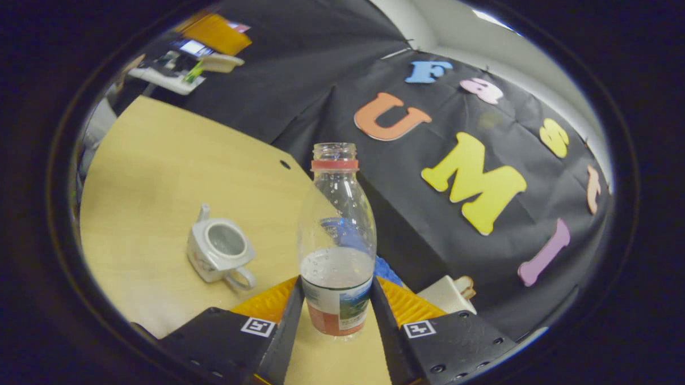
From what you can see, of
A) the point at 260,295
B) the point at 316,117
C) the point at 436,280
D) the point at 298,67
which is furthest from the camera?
the point at 316,117

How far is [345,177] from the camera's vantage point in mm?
110

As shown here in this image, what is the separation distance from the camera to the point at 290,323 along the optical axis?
0.240 ft

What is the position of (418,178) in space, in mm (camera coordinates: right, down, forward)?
(291, -64, 655)

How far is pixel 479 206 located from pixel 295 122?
1069 millimetres

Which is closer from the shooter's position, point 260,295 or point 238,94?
point 260,295

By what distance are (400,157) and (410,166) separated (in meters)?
0.062

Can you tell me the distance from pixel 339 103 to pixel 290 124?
0.331 m

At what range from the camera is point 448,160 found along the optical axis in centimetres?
62.8

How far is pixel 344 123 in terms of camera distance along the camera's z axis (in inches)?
34.42

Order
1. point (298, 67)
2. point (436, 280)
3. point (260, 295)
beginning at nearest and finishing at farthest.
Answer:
point (260, 295), point (436, 280), point (298, 67)

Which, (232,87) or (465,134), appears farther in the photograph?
(232,87)

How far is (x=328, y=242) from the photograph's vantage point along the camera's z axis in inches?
3.99

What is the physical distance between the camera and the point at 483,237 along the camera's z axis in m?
0.476

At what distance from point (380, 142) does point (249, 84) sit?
80.6 centimetres

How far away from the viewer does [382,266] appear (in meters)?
0.543

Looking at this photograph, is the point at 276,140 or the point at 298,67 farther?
the point at 276,140

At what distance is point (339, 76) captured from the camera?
0.943m

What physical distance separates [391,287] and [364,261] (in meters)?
0.034

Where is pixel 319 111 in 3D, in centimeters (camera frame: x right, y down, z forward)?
(-13.2, -54.3, 98.2)

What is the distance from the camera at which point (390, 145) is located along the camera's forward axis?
2.462ft

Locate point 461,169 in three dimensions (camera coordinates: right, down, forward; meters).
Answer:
(0.459, -0.107, 0.593)

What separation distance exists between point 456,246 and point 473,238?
0.069 meters
